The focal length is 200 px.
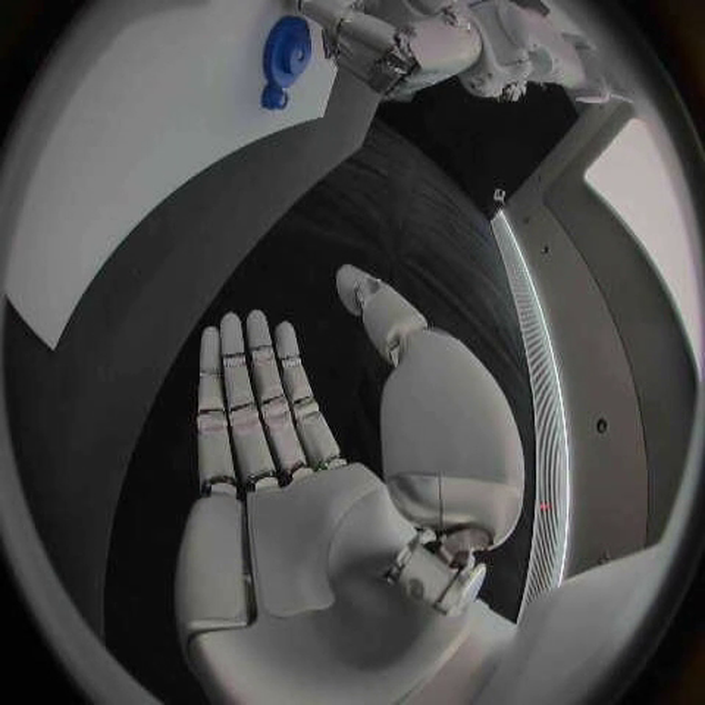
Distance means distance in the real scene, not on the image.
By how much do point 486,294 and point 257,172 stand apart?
1696mm

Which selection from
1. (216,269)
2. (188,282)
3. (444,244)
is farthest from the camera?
(444,244)

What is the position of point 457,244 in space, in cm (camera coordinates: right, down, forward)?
(90.7, -70.8, 138.7)

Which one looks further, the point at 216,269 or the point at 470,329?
the point at 470,329

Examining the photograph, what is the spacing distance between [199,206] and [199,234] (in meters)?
0.027

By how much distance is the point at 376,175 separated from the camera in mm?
1269

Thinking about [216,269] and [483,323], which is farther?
[483,323]

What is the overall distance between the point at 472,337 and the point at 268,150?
3.952 ft

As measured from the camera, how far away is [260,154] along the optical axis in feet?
0.579

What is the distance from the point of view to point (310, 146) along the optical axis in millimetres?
275

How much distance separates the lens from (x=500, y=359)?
3.669 feet

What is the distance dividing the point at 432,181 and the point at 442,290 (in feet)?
4.709

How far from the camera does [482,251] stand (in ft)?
5.341

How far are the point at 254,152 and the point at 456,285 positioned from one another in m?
1.286

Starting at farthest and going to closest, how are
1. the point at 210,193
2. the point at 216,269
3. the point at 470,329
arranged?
the point at 470,329 → the point at 216,269 → the point at 210,193

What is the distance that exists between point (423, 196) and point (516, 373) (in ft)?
4.653

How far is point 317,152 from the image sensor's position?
31.7 centimetres

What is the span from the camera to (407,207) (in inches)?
49.21

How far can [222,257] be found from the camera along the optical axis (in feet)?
0.721

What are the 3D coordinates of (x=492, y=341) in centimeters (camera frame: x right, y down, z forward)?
(99.7, -5.6, 113.8)

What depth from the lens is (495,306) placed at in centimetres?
134.6

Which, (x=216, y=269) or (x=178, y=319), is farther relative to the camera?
(x=216, y=269)

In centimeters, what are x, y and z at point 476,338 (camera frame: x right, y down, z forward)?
(78.9, -6.4, 105.3)
